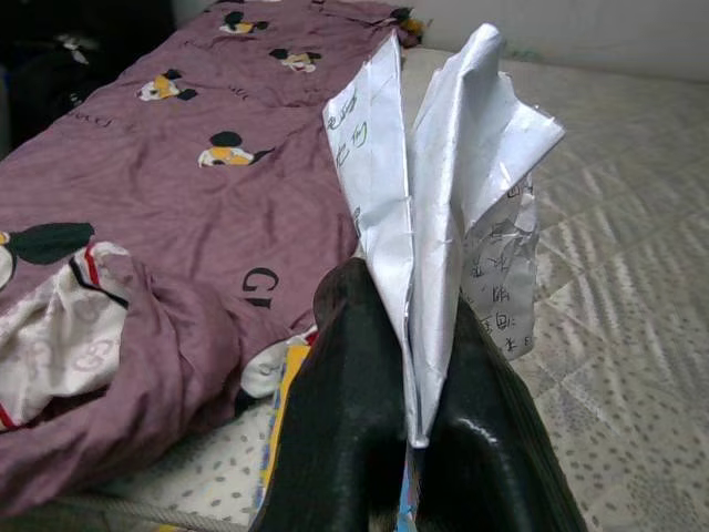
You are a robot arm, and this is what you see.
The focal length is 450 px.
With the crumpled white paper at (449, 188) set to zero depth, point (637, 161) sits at 83.4 cm.
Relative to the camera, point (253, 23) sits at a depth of 121.3 cm.
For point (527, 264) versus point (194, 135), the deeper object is point (194, 135).
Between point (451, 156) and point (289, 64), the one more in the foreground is point (451, 156).
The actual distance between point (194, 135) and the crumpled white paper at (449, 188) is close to 85.2 cm.
